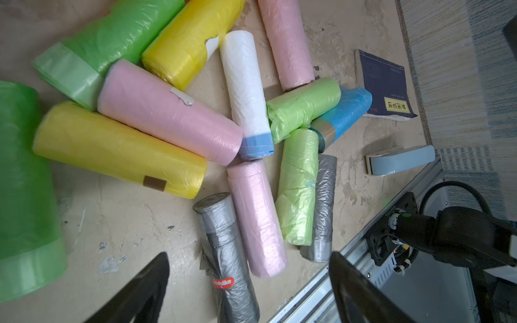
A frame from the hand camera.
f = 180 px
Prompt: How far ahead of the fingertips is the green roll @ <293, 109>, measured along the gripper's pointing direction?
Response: 0.170 meters

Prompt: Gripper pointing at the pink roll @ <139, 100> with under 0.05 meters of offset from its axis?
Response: no

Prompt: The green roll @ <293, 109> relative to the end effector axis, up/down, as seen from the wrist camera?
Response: up 0.034 meters

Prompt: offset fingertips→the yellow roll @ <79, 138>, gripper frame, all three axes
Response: left 0.130 meters / up 0.037 meters / forward 0.067 meters

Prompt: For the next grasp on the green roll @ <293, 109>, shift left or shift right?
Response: right

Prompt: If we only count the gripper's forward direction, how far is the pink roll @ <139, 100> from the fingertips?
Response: 0.098 meters

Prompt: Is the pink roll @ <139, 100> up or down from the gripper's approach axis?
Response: up

